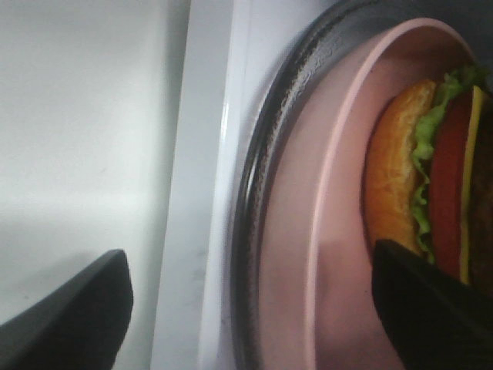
What left-right and up-down translation of the end effector aligns it with the glossy orange-tan burger at (430, 169), leaving depth alone, in mm? No need to be exact.
right: 75, then up: 17
How far is it from the fingertips to the round pink plate at (308, 231), in mm? No need to be exact.
28
